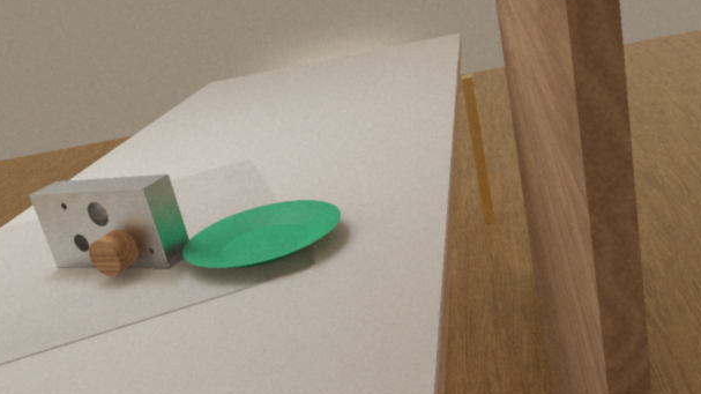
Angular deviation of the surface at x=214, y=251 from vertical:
67 deg
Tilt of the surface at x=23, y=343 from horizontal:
0 deg
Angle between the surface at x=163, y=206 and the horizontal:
90 deg
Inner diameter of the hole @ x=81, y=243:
1 inch
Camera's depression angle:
19 deg
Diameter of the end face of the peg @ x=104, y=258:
2 inches
